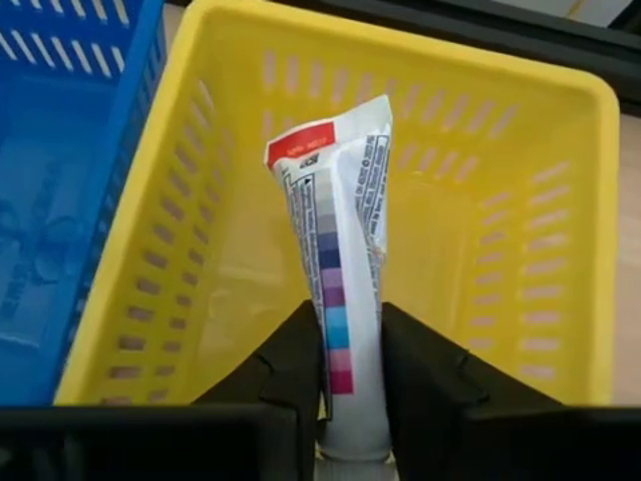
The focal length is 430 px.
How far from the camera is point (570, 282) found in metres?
0.114

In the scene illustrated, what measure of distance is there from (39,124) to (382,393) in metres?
0.167

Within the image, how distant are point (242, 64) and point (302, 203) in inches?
2.48

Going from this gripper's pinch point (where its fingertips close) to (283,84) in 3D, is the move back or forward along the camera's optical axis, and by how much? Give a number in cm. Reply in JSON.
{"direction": "forward", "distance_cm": 2.6}

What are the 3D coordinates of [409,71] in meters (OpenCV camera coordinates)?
(0.025, -0.047, 0.122)

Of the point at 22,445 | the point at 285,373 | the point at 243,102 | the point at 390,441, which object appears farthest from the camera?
the point at 243,102

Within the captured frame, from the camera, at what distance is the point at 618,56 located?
17.2 cm

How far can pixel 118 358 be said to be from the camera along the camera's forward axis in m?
0.103

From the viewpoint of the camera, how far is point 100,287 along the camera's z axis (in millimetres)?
95

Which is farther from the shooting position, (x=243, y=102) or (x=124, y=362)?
(x=243, y=102)

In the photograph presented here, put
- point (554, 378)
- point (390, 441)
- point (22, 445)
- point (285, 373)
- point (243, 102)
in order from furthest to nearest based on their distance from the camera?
point (243, 102), point (554, 378), point (390, 441), point (285, 373), point (22, 445)

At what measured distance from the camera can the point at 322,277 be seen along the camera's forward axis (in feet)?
0.285

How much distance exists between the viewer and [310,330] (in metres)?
0.085

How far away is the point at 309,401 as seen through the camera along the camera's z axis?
0.067m

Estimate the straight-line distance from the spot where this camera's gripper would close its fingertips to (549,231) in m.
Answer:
0.066

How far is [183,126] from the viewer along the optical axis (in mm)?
115

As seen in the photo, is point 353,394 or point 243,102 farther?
point 243,102

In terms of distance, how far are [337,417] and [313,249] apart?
3.3cm

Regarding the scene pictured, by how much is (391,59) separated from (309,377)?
9.0 cm

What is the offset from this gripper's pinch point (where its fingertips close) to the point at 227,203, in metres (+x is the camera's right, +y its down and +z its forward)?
(-0.040, -0.033, 0.051)

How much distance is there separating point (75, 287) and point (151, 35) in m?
0.070

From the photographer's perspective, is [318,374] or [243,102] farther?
[243,102]

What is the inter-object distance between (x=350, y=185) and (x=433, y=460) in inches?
2.06

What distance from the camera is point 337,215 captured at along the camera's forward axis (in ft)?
0.288

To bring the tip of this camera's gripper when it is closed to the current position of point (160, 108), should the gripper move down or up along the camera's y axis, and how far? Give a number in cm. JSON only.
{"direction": "up", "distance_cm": 5.2}

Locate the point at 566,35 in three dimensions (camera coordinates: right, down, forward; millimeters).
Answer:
(96, -80, 173)

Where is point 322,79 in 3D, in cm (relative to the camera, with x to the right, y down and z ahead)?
(0.0, -4.9, 13.1)
